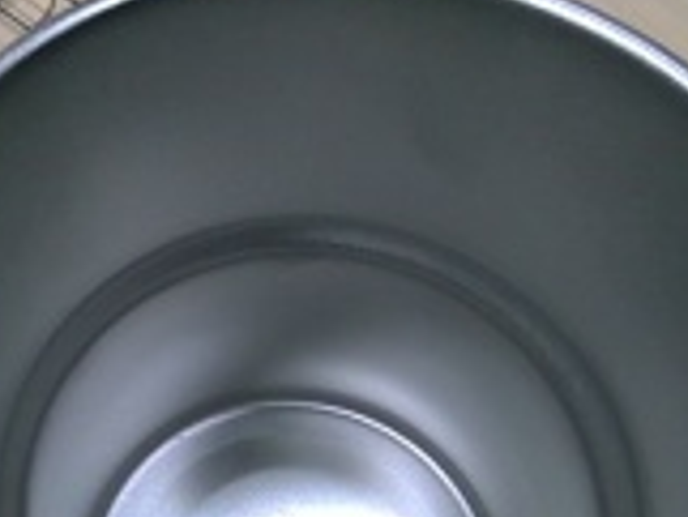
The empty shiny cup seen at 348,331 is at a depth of 12 cm.
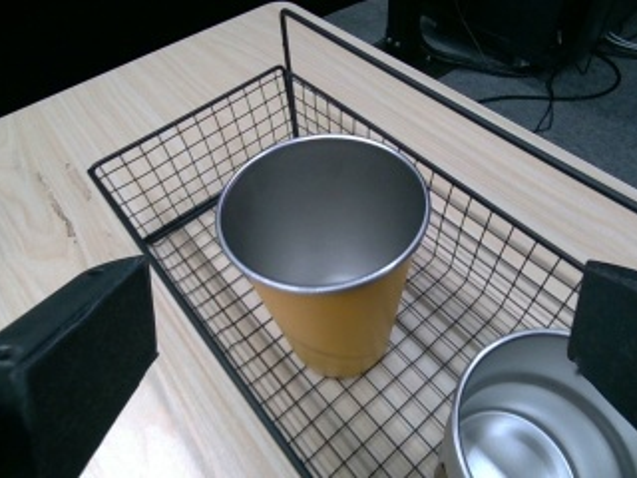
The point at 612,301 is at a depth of 8 cm.
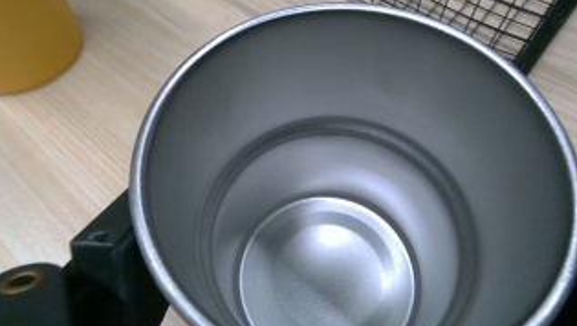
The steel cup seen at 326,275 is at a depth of 12 cm.
